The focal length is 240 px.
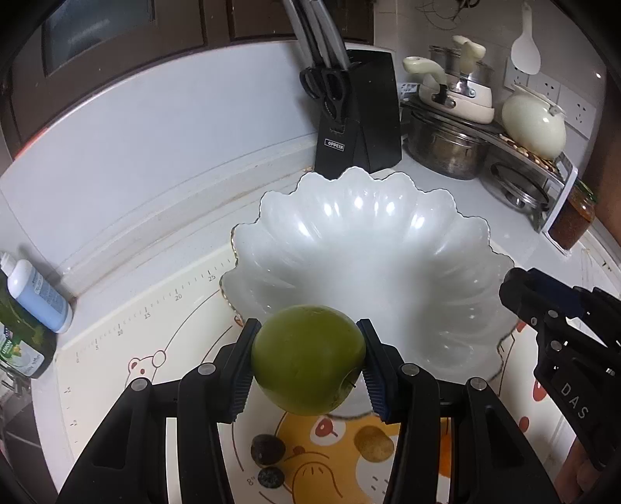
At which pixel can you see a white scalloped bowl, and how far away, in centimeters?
(365,241), 29.3 centimeters

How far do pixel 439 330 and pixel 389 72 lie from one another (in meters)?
0.364

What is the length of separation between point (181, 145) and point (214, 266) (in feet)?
0.605

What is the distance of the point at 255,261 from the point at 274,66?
1.000 feet

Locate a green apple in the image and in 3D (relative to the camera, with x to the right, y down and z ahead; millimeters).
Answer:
(308, 358), at (-1, 37, 77)

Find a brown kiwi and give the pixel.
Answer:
[374, 444]

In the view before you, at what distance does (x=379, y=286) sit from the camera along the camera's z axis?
252mm

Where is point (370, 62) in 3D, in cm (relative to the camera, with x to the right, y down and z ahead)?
(8.3, -26.6, 24.8)

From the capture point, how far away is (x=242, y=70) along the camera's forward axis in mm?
264

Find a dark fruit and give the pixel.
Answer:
[267, 450]

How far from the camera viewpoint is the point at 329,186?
293mm

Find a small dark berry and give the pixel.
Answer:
(270, 477)

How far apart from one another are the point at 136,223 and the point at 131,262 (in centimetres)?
6.3

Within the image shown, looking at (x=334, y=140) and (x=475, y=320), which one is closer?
(x=475, y=320)

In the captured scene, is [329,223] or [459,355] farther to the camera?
[329,223]

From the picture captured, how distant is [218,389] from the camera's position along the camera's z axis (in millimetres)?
64

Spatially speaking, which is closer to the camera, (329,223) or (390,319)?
(390,319)

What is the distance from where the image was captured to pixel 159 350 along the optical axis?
208 mm

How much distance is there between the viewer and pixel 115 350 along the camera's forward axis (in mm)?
200

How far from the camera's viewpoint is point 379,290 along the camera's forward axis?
249 mm

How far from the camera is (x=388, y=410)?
59 mm

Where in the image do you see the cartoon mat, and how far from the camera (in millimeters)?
(116, 349), 201 millimeters

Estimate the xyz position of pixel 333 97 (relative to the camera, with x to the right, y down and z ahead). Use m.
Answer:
(0.033, -0.219, 0.287)
